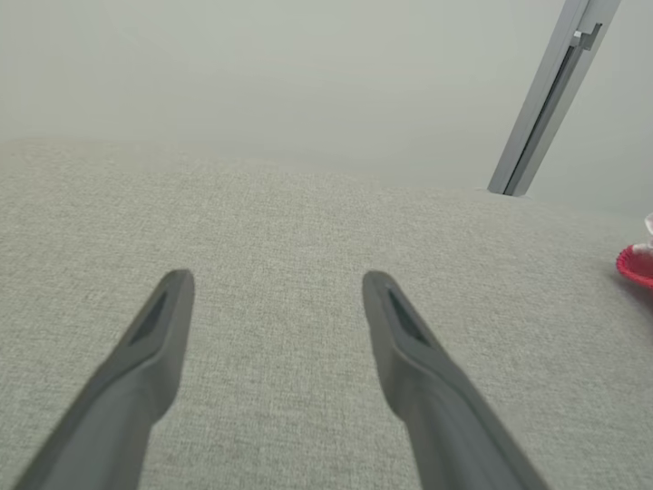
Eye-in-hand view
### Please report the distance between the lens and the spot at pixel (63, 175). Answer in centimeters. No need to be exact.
34 cm

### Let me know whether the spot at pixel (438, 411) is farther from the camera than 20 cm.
nope

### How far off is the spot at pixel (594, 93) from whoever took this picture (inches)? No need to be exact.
26 in

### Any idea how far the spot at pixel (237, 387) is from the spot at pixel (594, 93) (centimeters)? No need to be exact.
69 cm

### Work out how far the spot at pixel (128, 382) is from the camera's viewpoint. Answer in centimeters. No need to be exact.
7 cm

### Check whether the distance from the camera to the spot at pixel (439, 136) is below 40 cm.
nope

